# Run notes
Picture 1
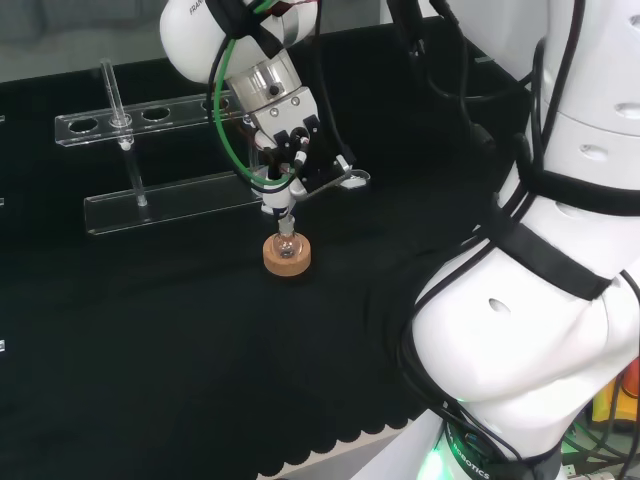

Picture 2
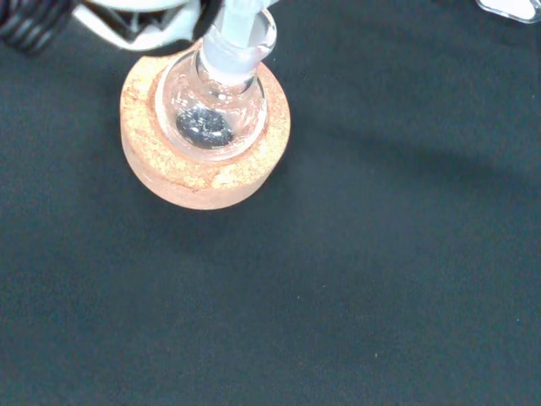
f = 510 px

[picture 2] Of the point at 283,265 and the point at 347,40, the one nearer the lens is the point at 283,265.
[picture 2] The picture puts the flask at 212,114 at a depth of 22.5 cm.
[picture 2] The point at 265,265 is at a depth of 25.5 cm.
